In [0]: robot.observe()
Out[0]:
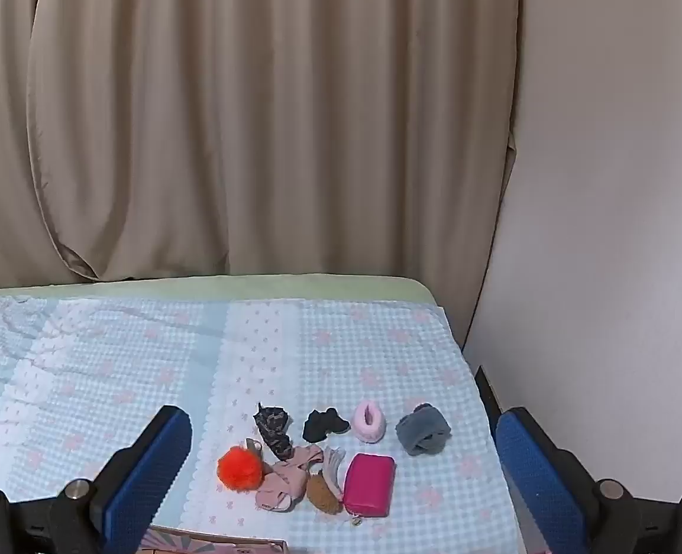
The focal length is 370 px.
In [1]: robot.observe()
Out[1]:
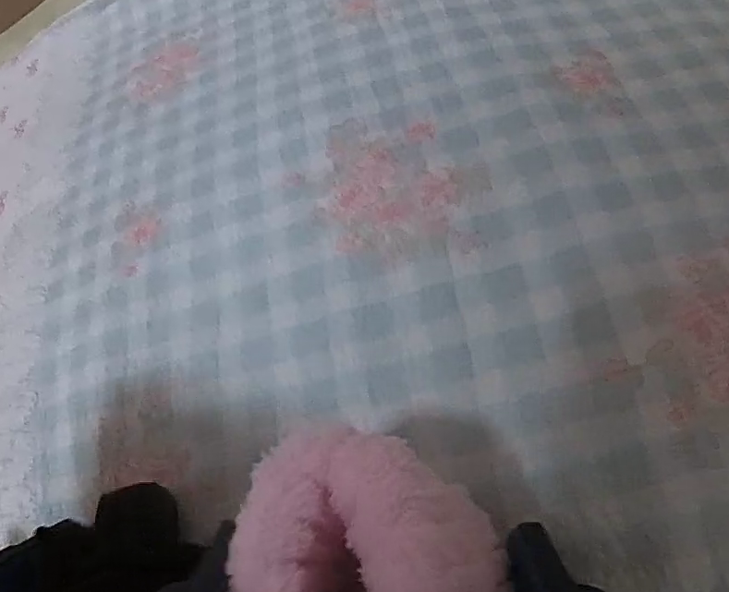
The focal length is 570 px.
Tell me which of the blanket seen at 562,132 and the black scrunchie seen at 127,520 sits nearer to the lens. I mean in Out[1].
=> the black scrunchie
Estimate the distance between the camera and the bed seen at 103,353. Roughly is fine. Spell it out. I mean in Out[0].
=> twenty-nine inches
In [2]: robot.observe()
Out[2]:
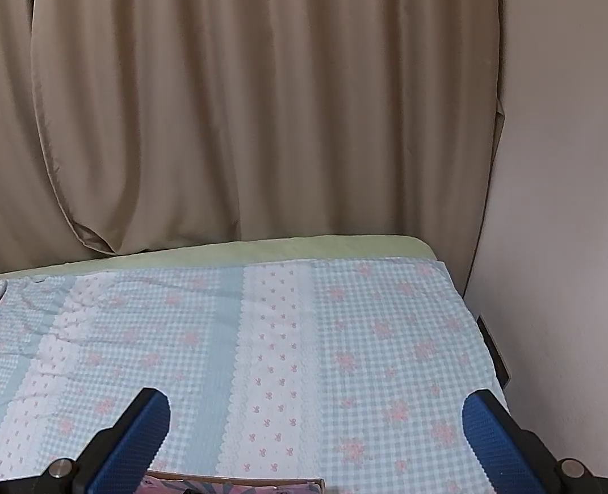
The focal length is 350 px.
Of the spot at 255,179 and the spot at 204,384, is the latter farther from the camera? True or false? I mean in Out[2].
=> false
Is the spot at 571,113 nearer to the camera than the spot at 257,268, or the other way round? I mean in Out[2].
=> the spot at 571,113
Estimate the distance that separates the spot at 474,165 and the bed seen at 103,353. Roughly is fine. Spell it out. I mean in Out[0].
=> forty-one inches
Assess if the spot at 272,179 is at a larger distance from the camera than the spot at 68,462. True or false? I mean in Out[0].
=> true
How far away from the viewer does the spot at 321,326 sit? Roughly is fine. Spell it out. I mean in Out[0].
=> thirty-four inches
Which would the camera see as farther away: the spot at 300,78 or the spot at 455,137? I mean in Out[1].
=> the spot at 300,78
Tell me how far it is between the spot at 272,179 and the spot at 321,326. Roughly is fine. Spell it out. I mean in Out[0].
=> seventeen inches
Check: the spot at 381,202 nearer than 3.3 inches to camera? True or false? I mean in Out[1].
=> false
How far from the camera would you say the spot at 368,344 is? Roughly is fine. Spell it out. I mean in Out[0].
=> thirty-two inches
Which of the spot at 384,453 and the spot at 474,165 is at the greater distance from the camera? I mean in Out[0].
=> the spot at 474,165
